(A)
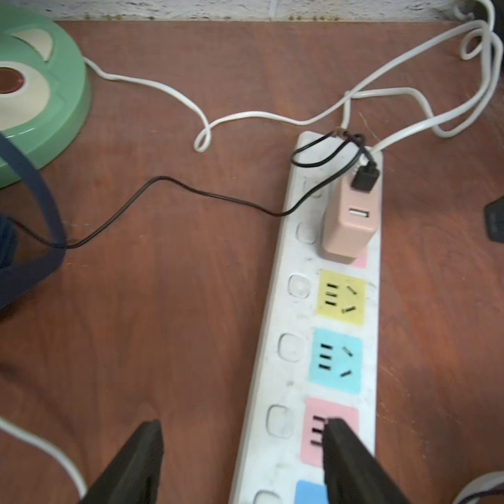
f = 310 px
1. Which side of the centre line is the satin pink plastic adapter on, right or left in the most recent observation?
right
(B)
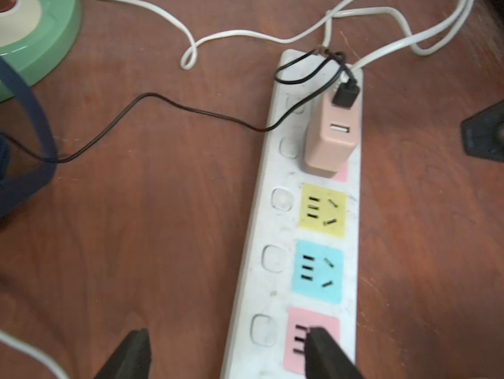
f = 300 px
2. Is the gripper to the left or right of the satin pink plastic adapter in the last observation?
left
